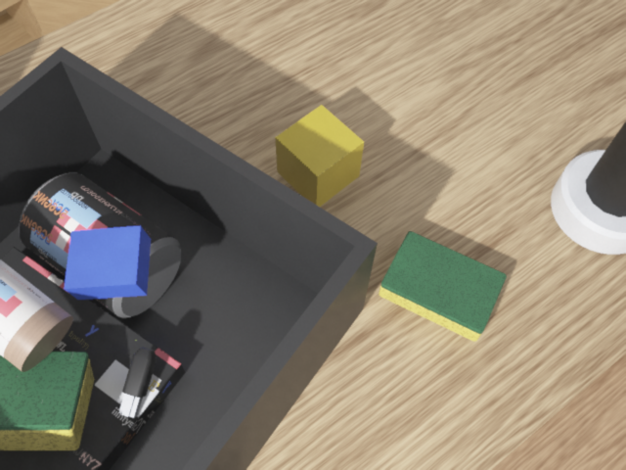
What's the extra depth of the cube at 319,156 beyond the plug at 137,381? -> 8.6 cm
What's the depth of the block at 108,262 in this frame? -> 45.2 cm
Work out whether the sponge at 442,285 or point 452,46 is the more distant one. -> point 452,46
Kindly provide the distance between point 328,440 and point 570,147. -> 36.2 cm
